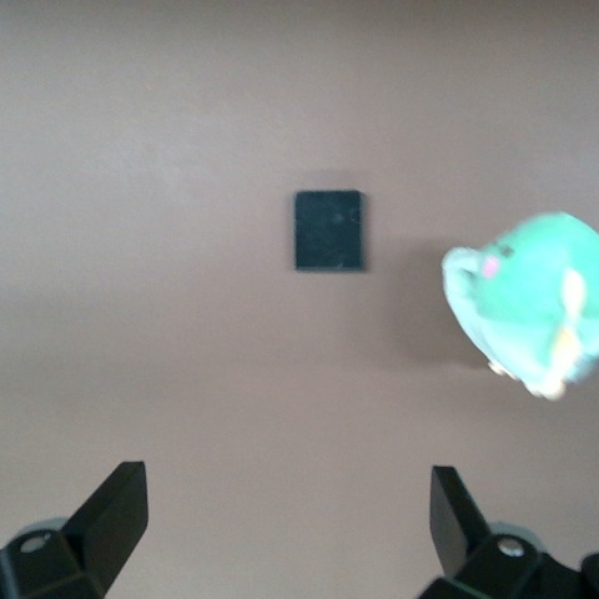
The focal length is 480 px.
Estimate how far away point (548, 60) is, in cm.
46.3
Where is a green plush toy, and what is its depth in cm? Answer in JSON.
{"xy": [537, 298], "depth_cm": 32.5}
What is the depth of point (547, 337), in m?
0.33
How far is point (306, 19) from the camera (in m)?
0.48
